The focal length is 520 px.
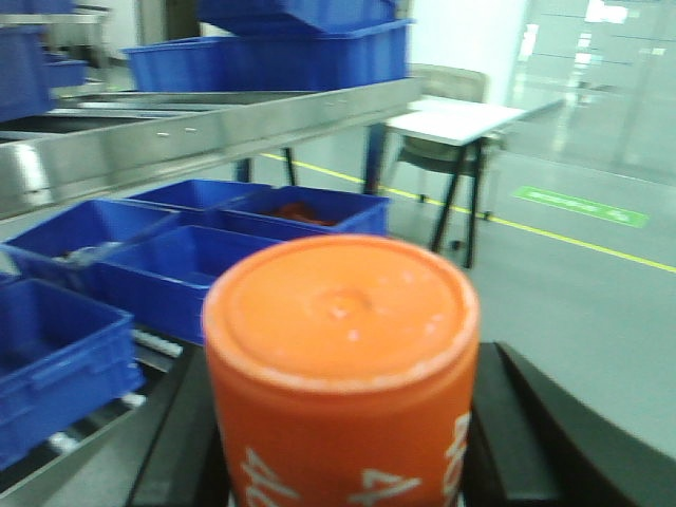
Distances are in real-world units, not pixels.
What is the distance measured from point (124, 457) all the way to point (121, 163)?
0.85 m

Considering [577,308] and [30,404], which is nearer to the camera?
[30,404]

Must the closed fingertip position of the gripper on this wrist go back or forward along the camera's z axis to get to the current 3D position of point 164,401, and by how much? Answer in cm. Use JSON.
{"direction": "back", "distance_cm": 2.7}

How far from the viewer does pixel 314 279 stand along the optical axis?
0.295 ft

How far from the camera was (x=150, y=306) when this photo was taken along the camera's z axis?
1.03 meters

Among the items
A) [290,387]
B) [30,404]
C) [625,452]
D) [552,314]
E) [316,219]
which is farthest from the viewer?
[552,314]

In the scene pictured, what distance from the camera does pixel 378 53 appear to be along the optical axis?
1061mm

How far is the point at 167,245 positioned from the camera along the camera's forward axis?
1.06 metres

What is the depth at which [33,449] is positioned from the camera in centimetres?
93.4

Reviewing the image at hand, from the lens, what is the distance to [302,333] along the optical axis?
0.256ft

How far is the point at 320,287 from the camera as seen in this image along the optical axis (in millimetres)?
87

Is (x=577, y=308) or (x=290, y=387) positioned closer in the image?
(x=290, y=387)

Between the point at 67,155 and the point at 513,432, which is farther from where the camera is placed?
the point at 67,155

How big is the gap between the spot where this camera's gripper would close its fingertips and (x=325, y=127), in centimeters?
97.1

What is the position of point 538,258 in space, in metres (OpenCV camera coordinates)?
(1.038, 0.119, 2.731)

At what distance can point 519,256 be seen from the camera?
2.75 meters

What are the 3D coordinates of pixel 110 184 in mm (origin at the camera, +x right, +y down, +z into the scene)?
(-370, -83, 848)

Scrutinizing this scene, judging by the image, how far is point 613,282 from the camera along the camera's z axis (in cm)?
250.0

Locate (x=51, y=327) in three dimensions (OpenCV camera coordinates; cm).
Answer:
(-56.8, 18.3, 103.7)

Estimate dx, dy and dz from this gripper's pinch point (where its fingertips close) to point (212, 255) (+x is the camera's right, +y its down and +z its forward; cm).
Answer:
(-25.9, 1.0, 95.1)

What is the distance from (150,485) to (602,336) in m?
2.29

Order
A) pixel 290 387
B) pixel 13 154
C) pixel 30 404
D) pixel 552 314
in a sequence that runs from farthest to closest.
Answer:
pixel 552 314, pixel 30 404, pixel 13 154, pixel 290 387

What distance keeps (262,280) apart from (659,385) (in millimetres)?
2062

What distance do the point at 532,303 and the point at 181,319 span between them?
1.72 meters

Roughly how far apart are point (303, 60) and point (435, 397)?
106.1 centimetres

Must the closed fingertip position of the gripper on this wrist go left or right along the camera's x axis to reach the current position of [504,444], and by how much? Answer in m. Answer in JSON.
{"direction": "right", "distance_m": 0.026}

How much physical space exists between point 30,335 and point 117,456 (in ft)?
3.71
